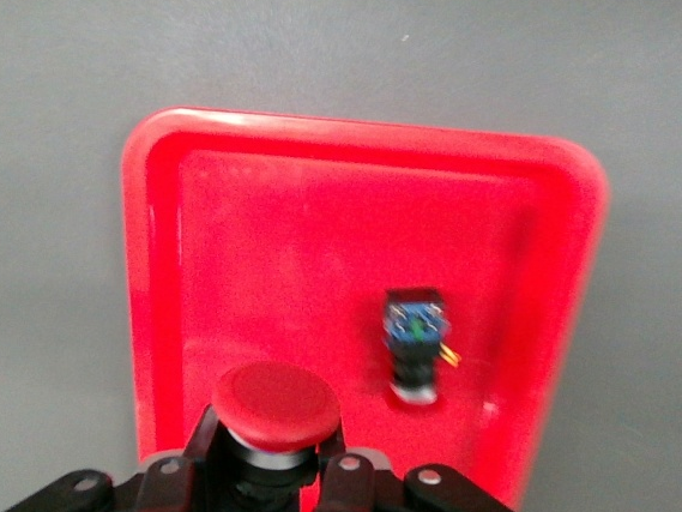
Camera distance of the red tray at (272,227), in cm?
29.1 centimetres.
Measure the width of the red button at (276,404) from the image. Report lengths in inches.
1.5 inches.
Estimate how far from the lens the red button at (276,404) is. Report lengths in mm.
138 millimetres.
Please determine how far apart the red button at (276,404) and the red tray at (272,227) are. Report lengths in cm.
16.8 centimetres.
